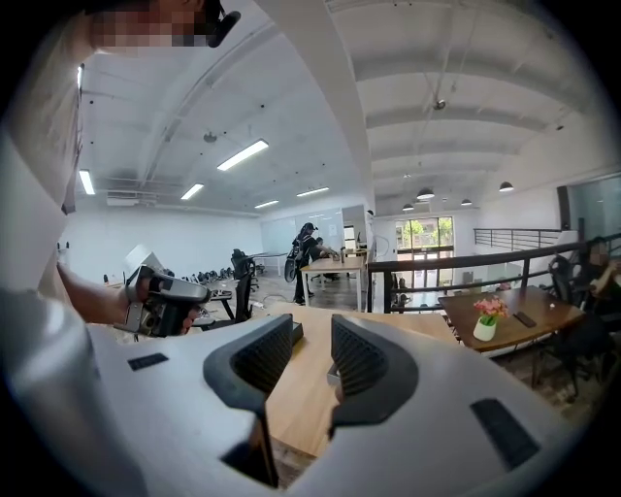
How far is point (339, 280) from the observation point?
4.12 metres

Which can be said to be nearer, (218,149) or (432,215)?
(218,149)

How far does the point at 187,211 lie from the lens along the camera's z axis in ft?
14.32

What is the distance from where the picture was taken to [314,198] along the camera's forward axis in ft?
19.84

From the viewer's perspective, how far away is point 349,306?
2498 mm

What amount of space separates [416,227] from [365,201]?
109.99 inches

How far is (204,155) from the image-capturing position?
9.600 ft

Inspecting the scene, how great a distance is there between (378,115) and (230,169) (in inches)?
169.91

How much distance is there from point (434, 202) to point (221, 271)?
923.1 centimetres

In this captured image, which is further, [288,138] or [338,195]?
[338,195]

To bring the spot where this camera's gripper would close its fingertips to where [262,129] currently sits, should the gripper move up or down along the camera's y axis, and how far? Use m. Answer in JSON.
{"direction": "up", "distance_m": 2.562}

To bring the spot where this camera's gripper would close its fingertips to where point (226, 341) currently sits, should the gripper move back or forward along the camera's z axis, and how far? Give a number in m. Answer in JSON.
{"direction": "back", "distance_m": 0.048}

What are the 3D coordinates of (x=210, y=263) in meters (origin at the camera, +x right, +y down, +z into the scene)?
(-3.901, 0.704, 4.928)

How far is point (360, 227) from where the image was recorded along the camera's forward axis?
5620mm

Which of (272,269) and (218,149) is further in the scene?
(272,269)

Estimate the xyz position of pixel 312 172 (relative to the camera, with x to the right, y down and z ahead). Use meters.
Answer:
(0.048, -2.643, 4.954)

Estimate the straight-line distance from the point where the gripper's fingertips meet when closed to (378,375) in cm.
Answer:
6.7

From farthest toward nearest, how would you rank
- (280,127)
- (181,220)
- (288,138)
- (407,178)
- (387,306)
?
(407,178)
(181,220)
(288,138)
(280,127)
(387,306)

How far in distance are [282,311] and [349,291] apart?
246.9 cm

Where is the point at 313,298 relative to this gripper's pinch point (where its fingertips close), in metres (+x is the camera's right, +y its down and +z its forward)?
(0.057, 1.098, 2.934)

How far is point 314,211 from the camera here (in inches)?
239.77

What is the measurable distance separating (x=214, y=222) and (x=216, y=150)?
320.0 centimetres

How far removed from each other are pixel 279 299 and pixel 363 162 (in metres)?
3.04

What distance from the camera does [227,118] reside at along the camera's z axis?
2039mm

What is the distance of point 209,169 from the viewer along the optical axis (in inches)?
141.43

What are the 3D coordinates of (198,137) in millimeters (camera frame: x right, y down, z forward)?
(-2445, -2334, 2238)

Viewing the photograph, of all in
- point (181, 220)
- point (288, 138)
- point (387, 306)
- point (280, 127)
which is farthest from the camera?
point (181, 220)
